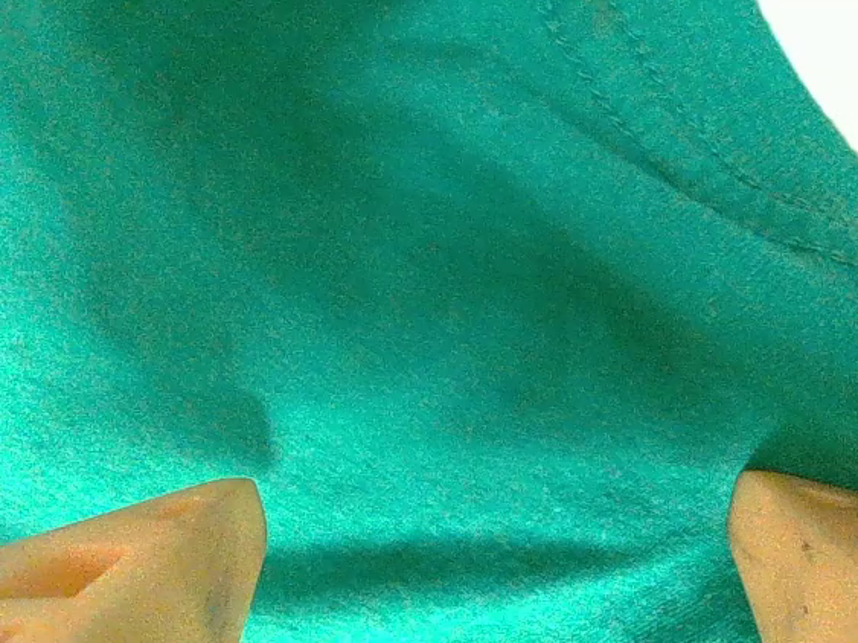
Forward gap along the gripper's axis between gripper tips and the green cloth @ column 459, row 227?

15 mm

